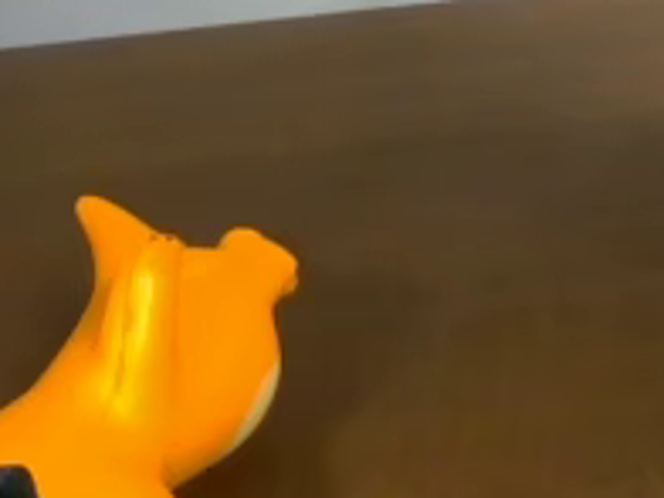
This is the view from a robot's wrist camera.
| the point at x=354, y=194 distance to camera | 466mm |
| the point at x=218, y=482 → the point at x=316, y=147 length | 192mm |
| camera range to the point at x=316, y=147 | 503mm |
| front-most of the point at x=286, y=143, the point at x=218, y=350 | the point at x=218, y=350 |
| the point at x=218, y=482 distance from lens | 351mm |
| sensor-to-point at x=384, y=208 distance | 454mm |
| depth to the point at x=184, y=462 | 316mm |
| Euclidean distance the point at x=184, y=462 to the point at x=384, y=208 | 167mm |
